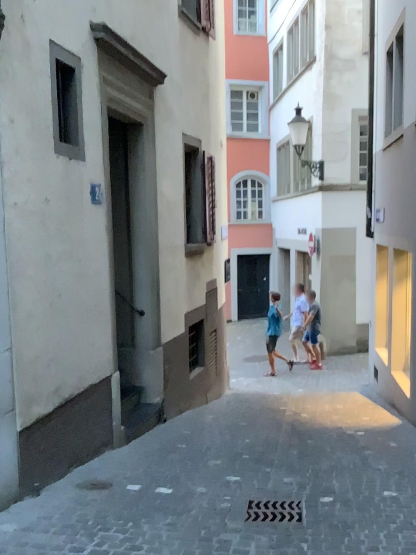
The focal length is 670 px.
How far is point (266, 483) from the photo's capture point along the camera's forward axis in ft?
15.5

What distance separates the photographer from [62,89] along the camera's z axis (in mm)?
5101

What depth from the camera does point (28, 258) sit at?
4.42m

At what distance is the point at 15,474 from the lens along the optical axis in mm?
4206

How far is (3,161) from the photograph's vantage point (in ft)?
13.3

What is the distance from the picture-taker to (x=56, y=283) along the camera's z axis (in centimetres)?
497

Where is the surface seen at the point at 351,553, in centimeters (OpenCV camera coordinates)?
(75, 144, 342)

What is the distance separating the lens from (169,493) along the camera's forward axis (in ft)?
14.6

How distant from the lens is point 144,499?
4.29 meters

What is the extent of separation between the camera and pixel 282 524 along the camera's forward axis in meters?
3.89
